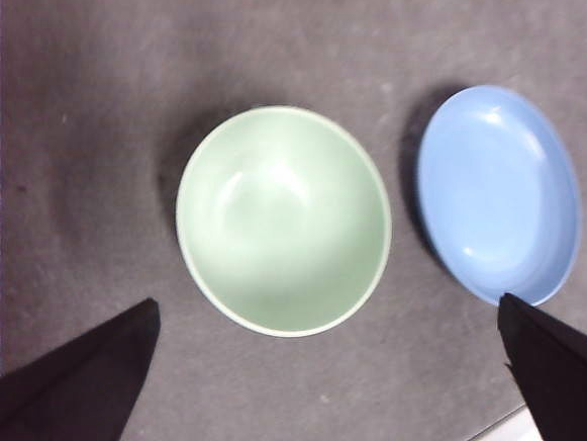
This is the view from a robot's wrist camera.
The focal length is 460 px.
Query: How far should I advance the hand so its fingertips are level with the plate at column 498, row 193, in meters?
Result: 0.305 meters or so.
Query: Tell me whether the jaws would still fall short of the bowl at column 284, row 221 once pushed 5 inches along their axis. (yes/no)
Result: Yes.
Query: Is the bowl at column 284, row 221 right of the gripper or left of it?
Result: The answer is left.
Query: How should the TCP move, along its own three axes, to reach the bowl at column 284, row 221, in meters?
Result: The fingertips will meet the bowl at column 284, row 221 after a gripper-frame move of 0.034 meters to the left, 0.055 meters down and 0.189 meters forward.
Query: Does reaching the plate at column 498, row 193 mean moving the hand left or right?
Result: Easy: right.
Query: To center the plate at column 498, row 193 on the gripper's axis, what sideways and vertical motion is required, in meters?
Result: It's 0.158 meters to the right and 0.077 meters down.
